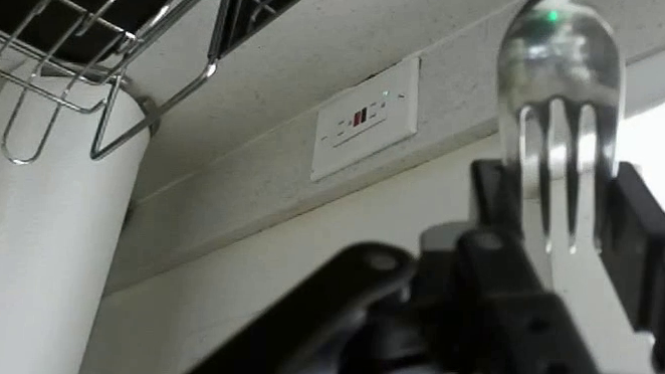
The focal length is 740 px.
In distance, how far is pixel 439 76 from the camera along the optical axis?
591 millimetres

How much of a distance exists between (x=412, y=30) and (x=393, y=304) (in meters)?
0.515

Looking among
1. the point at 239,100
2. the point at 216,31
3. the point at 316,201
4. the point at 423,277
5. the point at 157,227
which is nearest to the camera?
the point at 423,277

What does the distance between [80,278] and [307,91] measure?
250 millimetres

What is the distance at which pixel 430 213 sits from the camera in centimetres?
55.6

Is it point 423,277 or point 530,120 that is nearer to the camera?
point 423,277

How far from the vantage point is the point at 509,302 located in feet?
0.332

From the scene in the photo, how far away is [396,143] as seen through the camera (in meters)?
0.596

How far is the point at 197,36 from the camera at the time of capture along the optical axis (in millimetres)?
626

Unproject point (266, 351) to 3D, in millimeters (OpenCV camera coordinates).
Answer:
(-8, 21, 101)

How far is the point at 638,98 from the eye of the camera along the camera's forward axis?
423 mm

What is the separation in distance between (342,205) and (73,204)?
221 millimetres

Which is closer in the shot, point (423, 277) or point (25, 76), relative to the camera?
point (423, 277)

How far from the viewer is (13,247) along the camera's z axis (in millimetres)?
613

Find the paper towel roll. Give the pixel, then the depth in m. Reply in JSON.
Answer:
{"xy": [15, 256], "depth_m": 0.612}

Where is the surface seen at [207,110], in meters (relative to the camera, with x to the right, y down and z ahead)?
(-0.120, -0.076, 0.734)

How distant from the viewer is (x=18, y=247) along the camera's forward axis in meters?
0.614

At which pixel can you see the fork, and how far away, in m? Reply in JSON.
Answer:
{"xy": [558, 50], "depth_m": 0.146}
